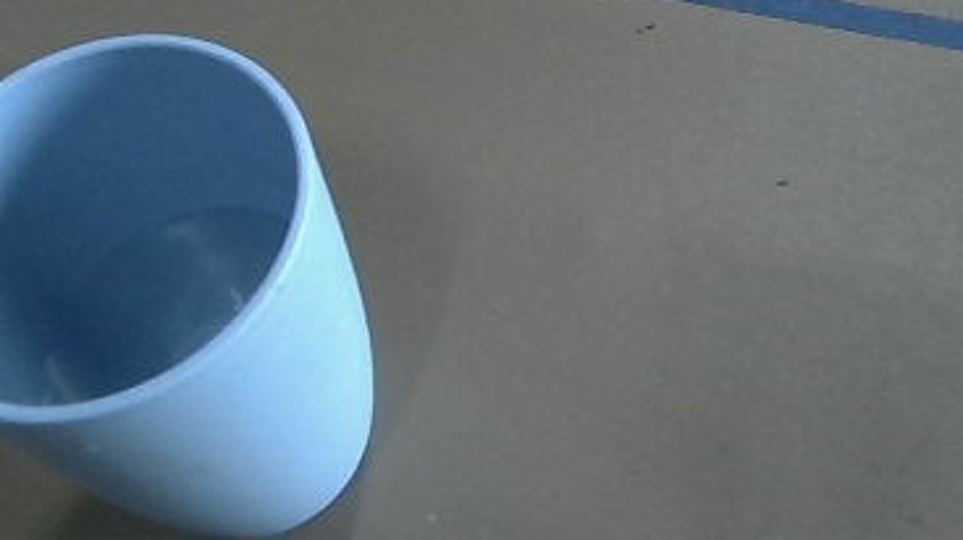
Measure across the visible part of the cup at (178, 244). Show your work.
Actual span ≈ 7.7 cm
Opposite edges: (48, 462), (276, 82)
Span in the image = √((276 − 48)² + (462 − 82)²) = 443 px
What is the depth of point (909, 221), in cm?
30.7
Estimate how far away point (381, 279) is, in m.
0.317
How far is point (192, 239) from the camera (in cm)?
28.6
